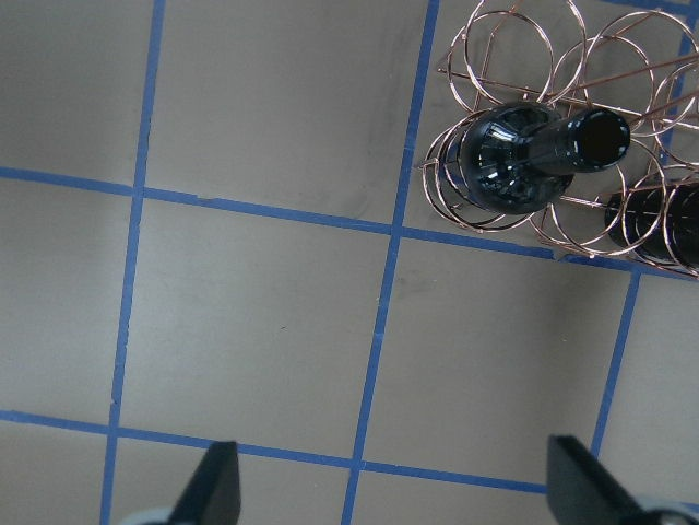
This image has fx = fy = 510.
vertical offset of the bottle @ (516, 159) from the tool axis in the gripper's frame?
Move the gripper 10 cm up.
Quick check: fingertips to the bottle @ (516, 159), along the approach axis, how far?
Around 15 cm forward.
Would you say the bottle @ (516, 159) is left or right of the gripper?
I'd say right.
